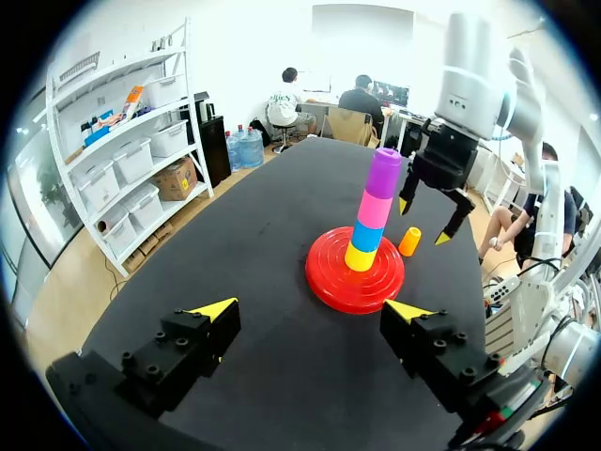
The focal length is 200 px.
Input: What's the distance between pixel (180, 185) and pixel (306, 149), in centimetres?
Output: Straight line: 117.0 cm.
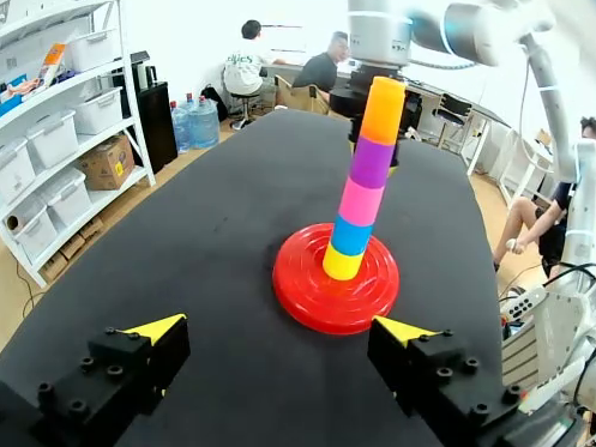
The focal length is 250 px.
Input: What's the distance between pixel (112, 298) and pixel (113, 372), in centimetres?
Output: Straight line: 30.2 cm.
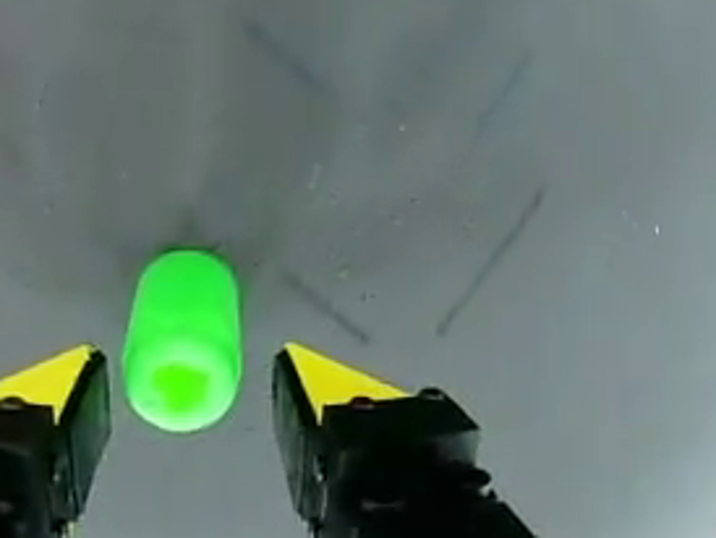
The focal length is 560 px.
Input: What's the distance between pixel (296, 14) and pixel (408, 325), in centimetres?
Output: Straight line: 10.0 cm.
